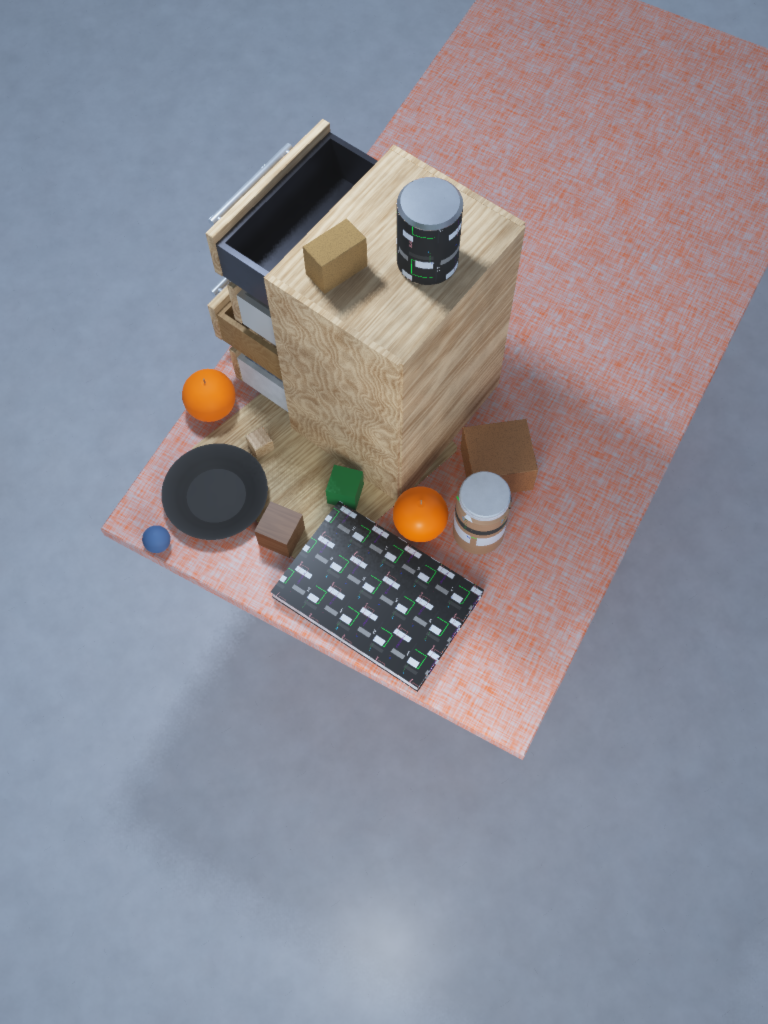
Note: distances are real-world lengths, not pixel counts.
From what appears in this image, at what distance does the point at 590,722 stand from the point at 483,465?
31.53 inches

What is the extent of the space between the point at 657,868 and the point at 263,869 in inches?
28.78

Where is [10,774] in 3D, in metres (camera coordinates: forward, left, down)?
(2.100, 0.720, 0.506)

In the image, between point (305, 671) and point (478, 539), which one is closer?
point (478, 539)

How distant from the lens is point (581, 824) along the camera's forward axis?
2.05 meters

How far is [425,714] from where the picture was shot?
7.020 feet

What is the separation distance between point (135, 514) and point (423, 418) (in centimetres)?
45.9

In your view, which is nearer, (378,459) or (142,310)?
(378,459)

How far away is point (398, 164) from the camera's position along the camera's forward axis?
4.488 feet

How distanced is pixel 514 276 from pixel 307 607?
1.723ft

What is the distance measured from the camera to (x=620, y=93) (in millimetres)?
1909

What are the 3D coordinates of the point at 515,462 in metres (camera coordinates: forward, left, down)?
(1.545, -0.187, -0.070)

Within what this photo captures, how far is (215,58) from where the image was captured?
284.4 centimetres

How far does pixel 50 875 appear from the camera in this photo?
2024 mm

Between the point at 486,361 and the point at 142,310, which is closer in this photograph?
the point at 486,361

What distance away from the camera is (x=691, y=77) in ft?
6.31

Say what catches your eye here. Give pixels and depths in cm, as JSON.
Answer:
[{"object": "block", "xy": [345, 486], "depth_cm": 155.7}]

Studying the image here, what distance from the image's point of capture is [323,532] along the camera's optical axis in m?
1.55
